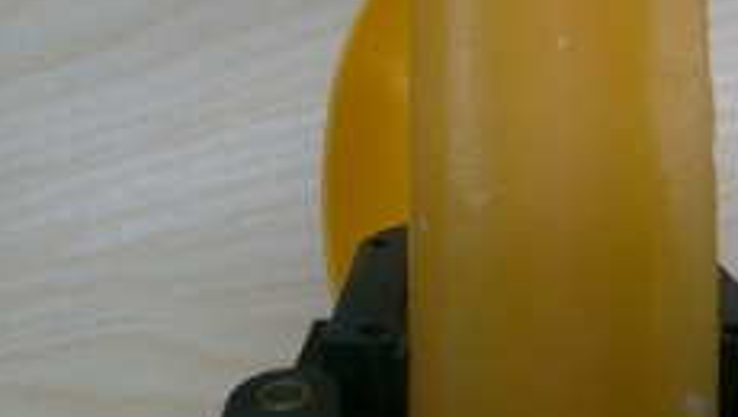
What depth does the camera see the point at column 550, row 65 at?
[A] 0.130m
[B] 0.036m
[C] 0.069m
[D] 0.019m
C
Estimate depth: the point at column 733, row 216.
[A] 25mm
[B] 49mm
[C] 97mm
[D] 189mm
D
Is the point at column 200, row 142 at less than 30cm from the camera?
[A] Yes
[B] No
A
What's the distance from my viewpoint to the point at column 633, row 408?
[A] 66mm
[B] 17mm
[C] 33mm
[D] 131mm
A
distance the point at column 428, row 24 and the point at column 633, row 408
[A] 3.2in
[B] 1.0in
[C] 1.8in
C
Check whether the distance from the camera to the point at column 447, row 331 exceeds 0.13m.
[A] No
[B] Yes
A
